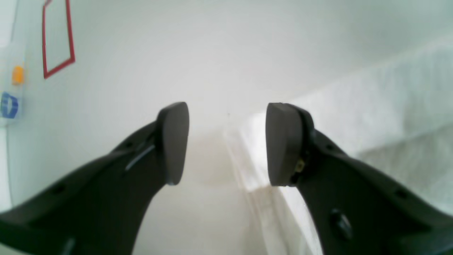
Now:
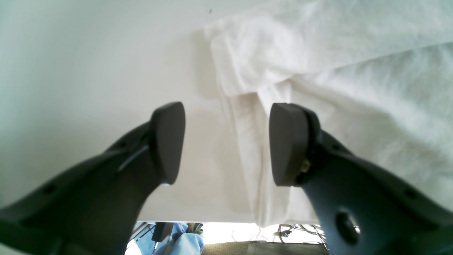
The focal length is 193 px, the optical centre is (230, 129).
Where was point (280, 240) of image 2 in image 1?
out of view
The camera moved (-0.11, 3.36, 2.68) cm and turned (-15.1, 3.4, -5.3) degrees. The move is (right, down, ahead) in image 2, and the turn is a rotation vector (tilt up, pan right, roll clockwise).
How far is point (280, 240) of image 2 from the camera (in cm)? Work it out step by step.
In image 1: out of view, so can't triangulate
Estimated depth ≈ 103.4 cm
